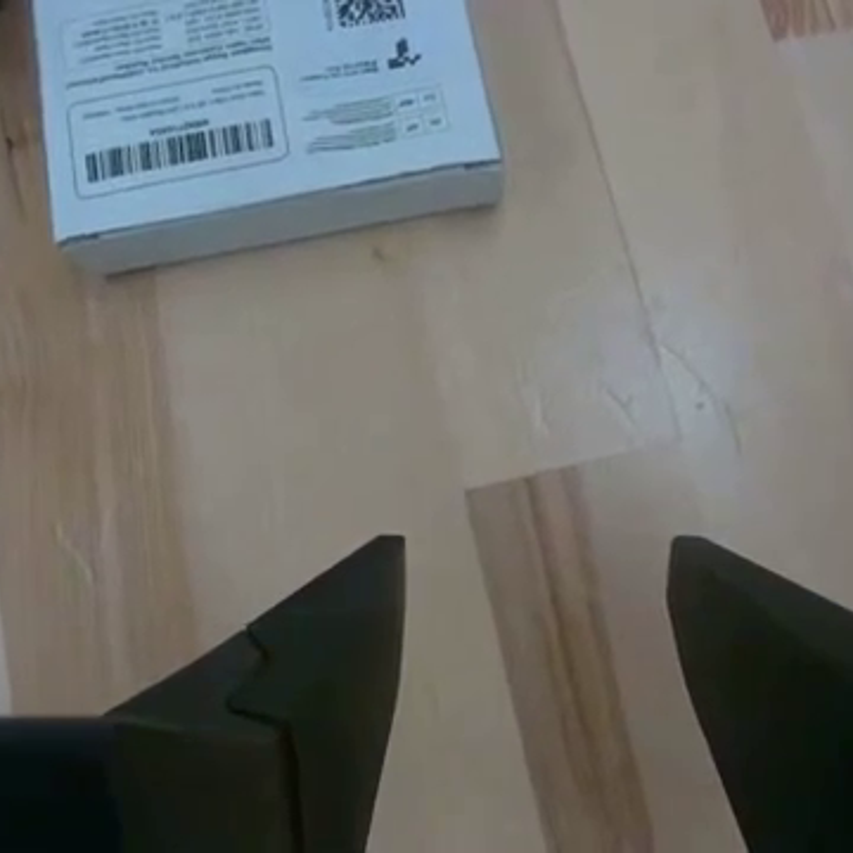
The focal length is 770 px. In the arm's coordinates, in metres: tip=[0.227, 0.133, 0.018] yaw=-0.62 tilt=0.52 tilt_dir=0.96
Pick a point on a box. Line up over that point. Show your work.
Box: pixel (261, 122)
Where the gripper would land: (524, 563)
Offset right in the image: about -0.051 m
Offset up in the image: about 0.083 m
Image right, in the arm's axes = (cos(yaw), sin(yaw)) = (cos(-0.62), sin(-0.62)) = (0.814, -0.581)
Image up, in the arm's axes = (-sin(yaw), cos(yaw)) = (0.581, 0.814)
Move = offset right * image right + offset up * image up = -0.051 * (0.814, -0.581) + 0.083 * (0.581, 0.814) = (0.007, 0.097) m
Target = tip + move = (0.227, 0.133) + (0.007, 0.097) = (0.234, 0.230) m
Distance to move = sqrt(0.007^2 + 0.097^2) = 0.097 m
Already lined up (within 0.02 m)? 0.097 >= 0.02, so no
